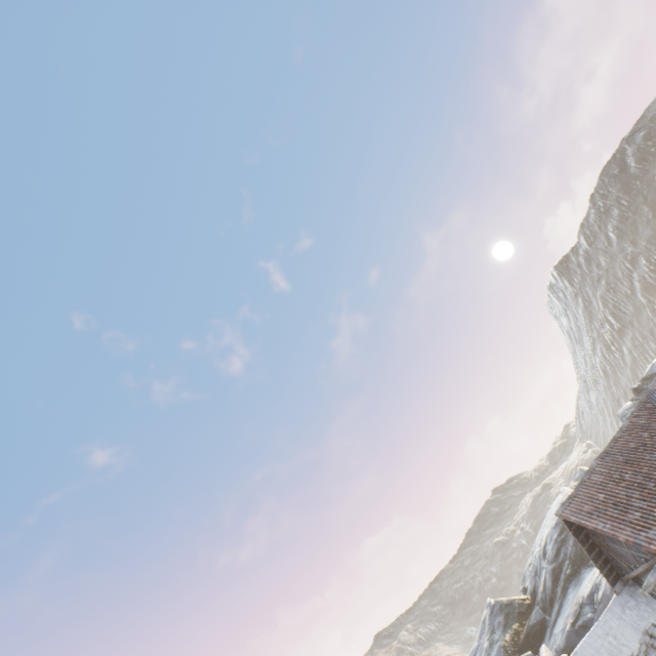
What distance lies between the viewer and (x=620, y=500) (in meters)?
13.0

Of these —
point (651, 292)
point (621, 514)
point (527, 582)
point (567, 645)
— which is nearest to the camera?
point (621, 514)

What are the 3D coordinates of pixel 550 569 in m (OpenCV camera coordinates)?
(17.65, 19.11, 25.97)

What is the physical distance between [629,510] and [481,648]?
24.2 m

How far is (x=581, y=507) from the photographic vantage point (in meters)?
13.8

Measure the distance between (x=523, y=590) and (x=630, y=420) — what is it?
25587 millimetres

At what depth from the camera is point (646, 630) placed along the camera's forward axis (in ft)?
44.5

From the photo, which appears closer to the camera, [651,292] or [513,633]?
[513,633]

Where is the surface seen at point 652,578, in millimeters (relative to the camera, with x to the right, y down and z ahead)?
(11529, 8906, 11656)

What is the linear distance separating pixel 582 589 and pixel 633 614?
977 cm

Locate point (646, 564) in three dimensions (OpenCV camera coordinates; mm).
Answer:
(12144, 9015, 12516)

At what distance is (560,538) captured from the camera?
27.0 metres

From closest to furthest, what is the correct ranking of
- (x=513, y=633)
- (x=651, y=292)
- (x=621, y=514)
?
(x=621, y=514), (x=513, y=633), (x=651, y=292)

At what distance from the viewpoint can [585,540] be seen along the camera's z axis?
1433 cm

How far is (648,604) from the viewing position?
14.0 metres

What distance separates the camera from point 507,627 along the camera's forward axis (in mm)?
25953

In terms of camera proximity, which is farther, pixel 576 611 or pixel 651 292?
pixel 651 292

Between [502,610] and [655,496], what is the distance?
2279 cm

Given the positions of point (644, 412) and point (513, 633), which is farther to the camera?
point (513, 633)

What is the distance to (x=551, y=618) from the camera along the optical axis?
24094 millimetres

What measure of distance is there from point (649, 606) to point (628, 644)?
70.2 inches

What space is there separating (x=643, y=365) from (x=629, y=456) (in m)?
90.8

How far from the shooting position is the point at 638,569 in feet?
42.9
